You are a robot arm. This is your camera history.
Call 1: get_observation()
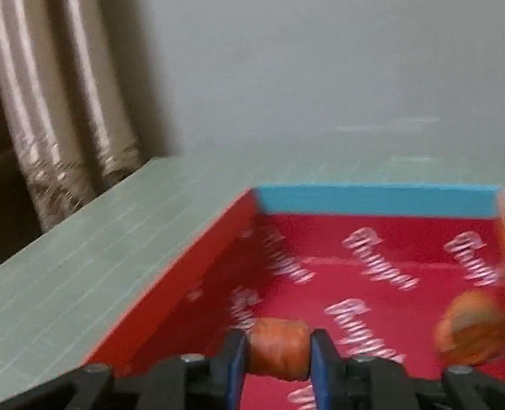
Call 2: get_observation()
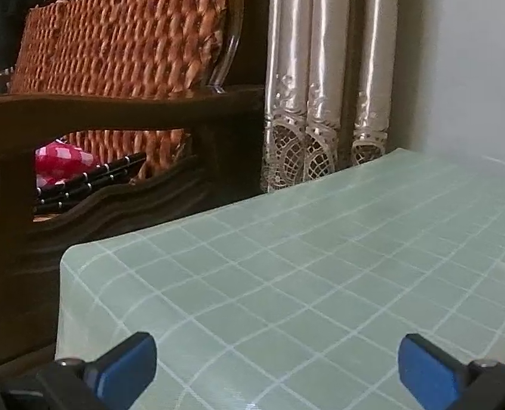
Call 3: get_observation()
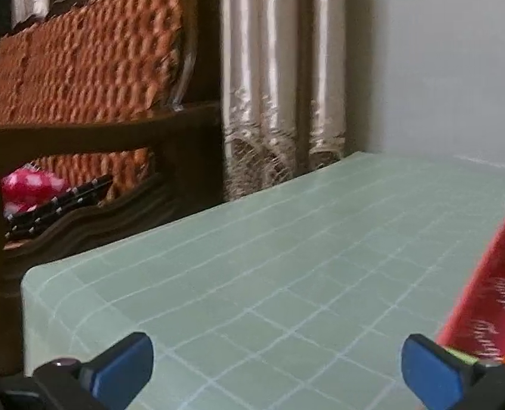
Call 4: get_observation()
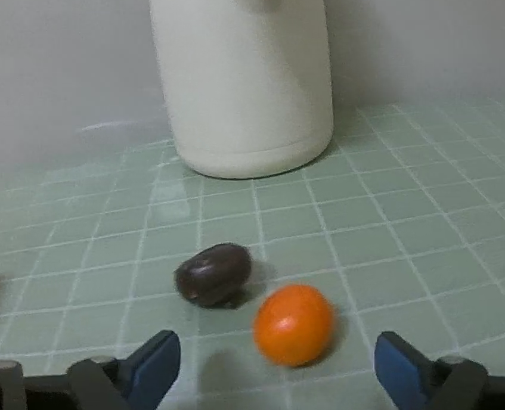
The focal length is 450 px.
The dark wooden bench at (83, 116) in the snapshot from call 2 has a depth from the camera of 21.6 inches.
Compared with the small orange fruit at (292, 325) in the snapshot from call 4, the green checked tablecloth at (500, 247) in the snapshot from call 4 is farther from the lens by 2.1 inches.
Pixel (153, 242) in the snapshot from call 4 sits 10.4 inches from the camera.
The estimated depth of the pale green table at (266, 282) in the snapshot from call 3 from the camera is 12.7 inches.
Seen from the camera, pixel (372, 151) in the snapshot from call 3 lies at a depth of 28.5 inches.
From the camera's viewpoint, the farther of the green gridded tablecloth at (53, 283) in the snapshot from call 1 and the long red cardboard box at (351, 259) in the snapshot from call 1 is the green gridded tablecloth.
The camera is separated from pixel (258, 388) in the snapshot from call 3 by 8.5 inches.
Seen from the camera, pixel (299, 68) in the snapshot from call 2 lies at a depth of 25.8 inches.
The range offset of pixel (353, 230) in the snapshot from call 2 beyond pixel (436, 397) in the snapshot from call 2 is 11.1 inches.
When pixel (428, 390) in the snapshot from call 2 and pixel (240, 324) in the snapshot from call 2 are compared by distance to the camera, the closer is pixel (428, 390) in the snapshot from call 2.
